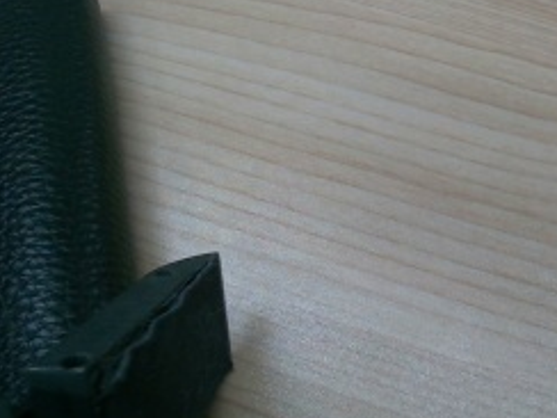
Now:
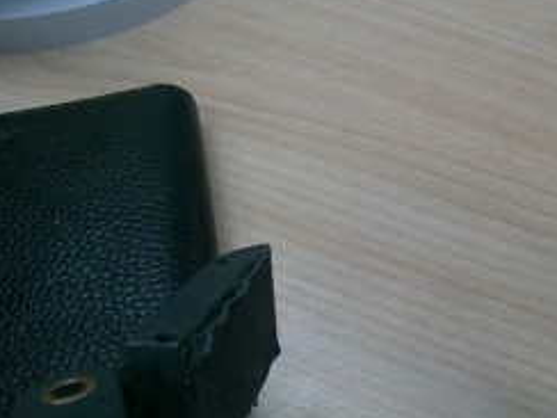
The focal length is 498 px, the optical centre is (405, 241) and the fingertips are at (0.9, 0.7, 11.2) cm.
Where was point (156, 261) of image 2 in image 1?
[21, 176]
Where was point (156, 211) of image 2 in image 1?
[23, 112]
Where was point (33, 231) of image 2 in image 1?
out of view
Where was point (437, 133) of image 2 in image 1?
[407, 2]
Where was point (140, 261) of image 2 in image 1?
out of view
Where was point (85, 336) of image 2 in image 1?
out of view
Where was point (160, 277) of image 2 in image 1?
[27, 197]
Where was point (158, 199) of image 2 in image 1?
[27, 97]
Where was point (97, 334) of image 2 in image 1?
out of view
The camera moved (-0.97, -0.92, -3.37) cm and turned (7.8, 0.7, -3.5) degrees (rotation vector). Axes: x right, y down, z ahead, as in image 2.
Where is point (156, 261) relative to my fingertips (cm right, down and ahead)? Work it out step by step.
Same point in image 1: (21, 176)
Lens distortion: small
With the camera's turn undone = (21, 176) rotated by (-7.8, -0.7, 3.5) degrees = (18, 220)
Parallax in x = 18 - 156 = -138 px
Pixels from centre = 18 - 405 = -387 px
Depth = (focal length * move right - pixels from centre * move ahead) / parallax = (498 * (-0.97) - (-387) * (-3.37)) / (-138) = (-483.06 - 1304.19) / (-138) = -1787.25 / (-138) = 13.0 cm
Right of the camera = (x - centre x) * depth / focal length = (156 - 405) * 13.0 / 498 = -6.5 cm
Down from the camera = (y - centre y) * depth / focal length = (261 - 241) * 13.0 / 498 = 0.5 cm
From the fingertips = (right, down, depth) - fingertips = (-6.5, 0.5, 13.0) - (0.9, 0.7, 11.2) = (-7.4, -0.2, 1.8) cm
Between the fingers? no
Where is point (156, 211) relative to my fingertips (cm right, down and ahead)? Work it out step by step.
Same point in image 1: (23, 112)
Lens distortion: small
With the camera's turn undone = (23, 112) rotated by (-7.8, -0.7, 3.5) degrees = (31, 159)
Parallax in x = 31 - 156 = -125 px
Pixels from centre = 31 - 405 = -374 px
Depth = (focal length * move right - pixels from centre * move ahead) / parallax = (498 * (-0.97) - (-374) * (-3.37)) / (-125) = (-483.06 - 1260.38) / (-125) = -1743.44 / (-125) = 13.9 cm
Right of the camera = (x - centre x) * depth / focal length = (156 - 405) * 13.9 / 498 = -7.0 cm
Down from the camera = (y - centre y) * depth / focal length = (211 - 241) * 13.9 / 498 = -0.8 cm
From the fingertips = (right, down, depth) - fingertips = (-7.0, -0.8, 13.9) - (0.9, 0.7, 11.2) = (-7.9, -1.5, 2.7) cm
Between the fingers? no
